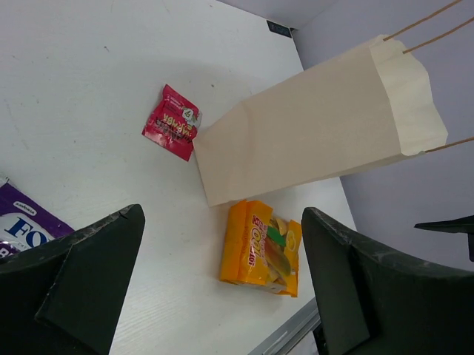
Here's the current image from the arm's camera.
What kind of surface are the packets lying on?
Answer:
They are lying on a flat, pale, whitish surface.
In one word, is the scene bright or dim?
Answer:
Dim
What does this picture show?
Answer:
A black two-fingered gripper is above a pale surface with several colourful packets and a large beige box-like object with thin rods at one end.
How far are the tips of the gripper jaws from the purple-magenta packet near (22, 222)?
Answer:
approx. 261 millimetres
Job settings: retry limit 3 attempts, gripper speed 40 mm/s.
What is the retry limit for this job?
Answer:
The retry limit is 3 attempts.
